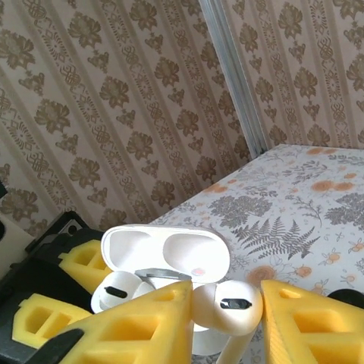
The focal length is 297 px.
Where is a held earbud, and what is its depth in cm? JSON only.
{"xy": [227, 304], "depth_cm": 8.2}
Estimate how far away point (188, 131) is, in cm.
79.3
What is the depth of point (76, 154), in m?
0.652
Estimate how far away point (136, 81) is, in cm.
70.0
